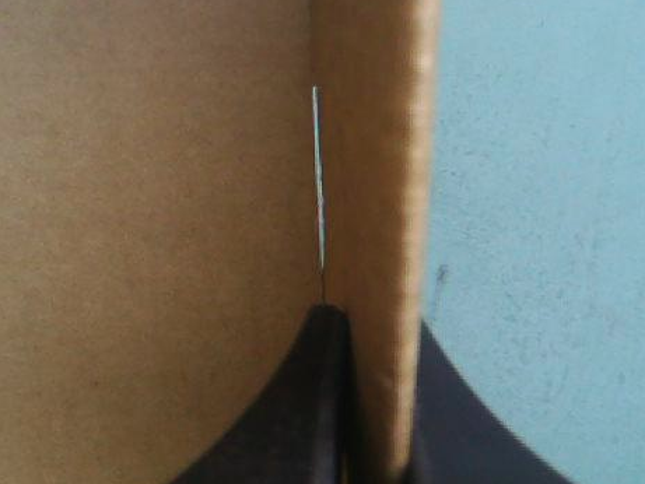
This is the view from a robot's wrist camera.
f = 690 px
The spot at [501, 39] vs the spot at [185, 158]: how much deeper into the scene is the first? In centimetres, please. Just about 24.2 cm.
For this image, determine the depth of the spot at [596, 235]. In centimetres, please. I'd say 39.2 cm.
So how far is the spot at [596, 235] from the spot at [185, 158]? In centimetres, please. It comes to 29.6 cm.
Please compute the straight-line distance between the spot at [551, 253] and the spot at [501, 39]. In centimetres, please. I'd say 13.2 cm.
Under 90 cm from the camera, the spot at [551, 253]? yes
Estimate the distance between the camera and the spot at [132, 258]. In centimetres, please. Roughly 17.2 cm from the viewpoint.
